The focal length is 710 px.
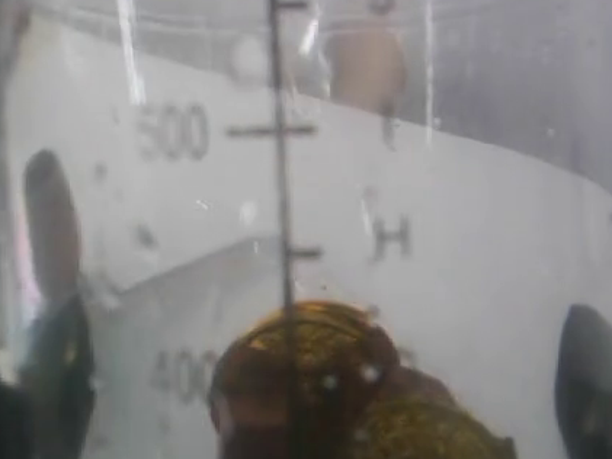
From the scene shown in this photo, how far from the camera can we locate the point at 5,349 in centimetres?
9.8

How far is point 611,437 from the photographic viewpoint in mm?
103

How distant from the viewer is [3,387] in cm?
9.2

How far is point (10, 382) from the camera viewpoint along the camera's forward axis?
0.094m
